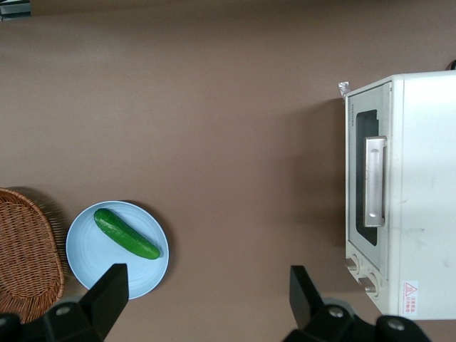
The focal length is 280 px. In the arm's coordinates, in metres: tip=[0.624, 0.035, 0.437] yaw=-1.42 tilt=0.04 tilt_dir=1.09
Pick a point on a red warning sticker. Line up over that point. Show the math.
Red warning sticker: pixel (411, 289)
Going straight down, the gripper lands at: (233, 174)
Gap right in the image ≈ 0.260 m
Gap up in the image ≈ -0.151 m
Image right, in the arm's axes = (cos(yaw), sin(yaw)) = (cos(-1.42), sin(-1.42)) = (0.150, -0.989)
Image up, in the arm's axes = (-sin(yaw), cos(yaw)) = (0.989, 0.150)
Move = gap right * image right + gap up * image up = 0.260 * (0.150, -0.989) + (-0.151) * (0.989, 0.150) = (-0.110, -0.280) m
Goal = tip + move = (0.624, 0.035) + (-0.110, -0.280) = (0.514, -0.245) m
Distance to move = sqrt((-0.110)^2 + (-0.280)^2) = 0.301 m
Already lined up (within 0.02 m)? 0.301 >= 0.02, so no
